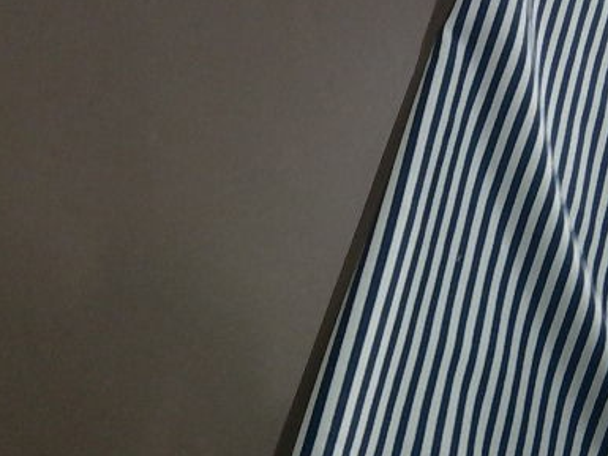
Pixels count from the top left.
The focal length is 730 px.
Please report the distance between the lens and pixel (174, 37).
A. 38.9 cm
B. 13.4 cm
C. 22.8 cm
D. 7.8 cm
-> C
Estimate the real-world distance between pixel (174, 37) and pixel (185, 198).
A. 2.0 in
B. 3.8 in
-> A
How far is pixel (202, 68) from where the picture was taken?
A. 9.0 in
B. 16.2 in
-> A
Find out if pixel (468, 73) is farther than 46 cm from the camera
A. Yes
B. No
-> B
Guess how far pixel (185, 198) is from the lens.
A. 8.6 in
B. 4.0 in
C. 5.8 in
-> A
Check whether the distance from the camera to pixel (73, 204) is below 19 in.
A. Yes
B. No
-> A
